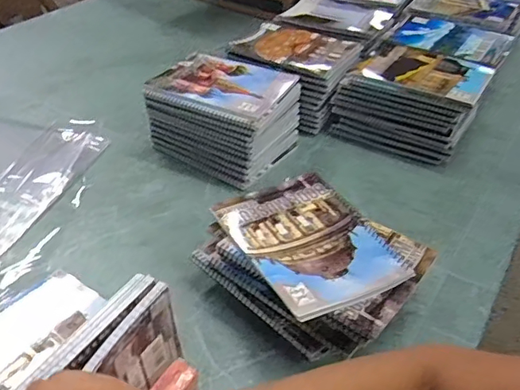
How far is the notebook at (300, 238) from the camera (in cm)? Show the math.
Endpoints: (212, 208), (413, 275)
Actual span: about 23.9 cm
Apparent span = sqrt((413 - 212)^2 + (275 - 208)^2) = 212 px
Focal length: about 510 px
Depth = focal length * actual span / apparent span = 510 * 23.9 / 212 = 57.5 cm
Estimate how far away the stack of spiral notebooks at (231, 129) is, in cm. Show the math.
Endpoints: (147, 116), (299, 116)
Actual span: about 24.7 cm
Apparent span = 299 - 147 = 152 px
Depth = focal length * actual span / apparent span = 510 * 24.7 / 152 = 82.9 cm
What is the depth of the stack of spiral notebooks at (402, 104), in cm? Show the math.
Endpoints: (341, 80), (473, 118)
Actual span: about 23.2 cm
Apparent span = sqrt((473 - 341)^2 + (118 - 80)^2) = 137 px
Depth = focal length * actual span / apparent span = 510 * 23.2 / 137 = 86.4 cm
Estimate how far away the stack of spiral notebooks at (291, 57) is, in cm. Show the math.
Endpoints: (228, 44), (331, 98)
Actual span: about 21.1 cm
Apparent span = sqrt((331 - 228)^2 + (98 - 44)^2) = 116 px
Depth = focal length * actual span / apparent span = 510 * 21.1 / 116 = 92.8 cm
